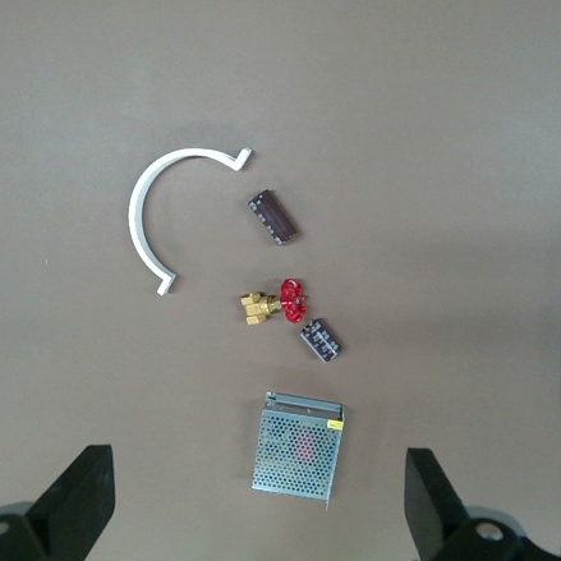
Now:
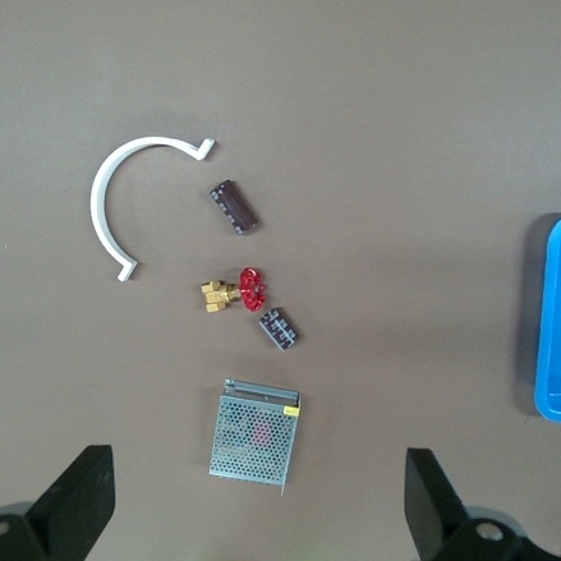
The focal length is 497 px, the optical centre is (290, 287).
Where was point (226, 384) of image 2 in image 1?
[268, 396]
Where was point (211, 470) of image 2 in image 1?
[254, 485]
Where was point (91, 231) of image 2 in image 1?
[129, 245]
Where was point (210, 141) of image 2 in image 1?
[247, 150]
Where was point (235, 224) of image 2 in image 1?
[275, 234]
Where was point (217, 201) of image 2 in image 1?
[256, 211]
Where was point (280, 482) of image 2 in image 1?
[324, 496]
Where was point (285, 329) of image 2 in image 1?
[327, 340]
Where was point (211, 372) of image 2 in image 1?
[252, 385]
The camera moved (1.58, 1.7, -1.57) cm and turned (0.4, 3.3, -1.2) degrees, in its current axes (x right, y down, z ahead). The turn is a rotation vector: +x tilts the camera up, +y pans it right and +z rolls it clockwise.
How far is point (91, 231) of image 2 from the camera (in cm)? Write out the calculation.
In image 1: (129, 245)
Lens distortion: small
Corrected for the turn = (129, 245) rotated by (-0.4, -3.3, 1.2) degrees = (98, 244)
Disparity in y = 244 - 231 = 13 px
Pixels from centre = 244 - 287 = -43 px
Depth = (focal length * move down - pixels from centre * move ahead) / disparity = (497 * 1.7 - (-43) * (-1.57)) / 13 = (844.9 - 67.51) / 13 = 777.39 / 13 = 59.8 cm
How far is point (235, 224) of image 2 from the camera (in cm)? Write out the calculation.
In image 1: (275, 234)
Lens distortion: small
Corrected for the turn = (275, 234) rotated by (-0.4, -3.3, 1.2) degrees = (247, 237)
Disparity in y = 237 - 224 = 13 px
Pixels from centre = 237 - 287 = -50 px
Depth = (focal length * move down - pixels from centre * move ahead) / disparity = (497 * 1.7 - (-50) * (-1.57)) / 13 = (844.9 - 78.5) / 13 = 766.4 / 13 = 59.0 cm
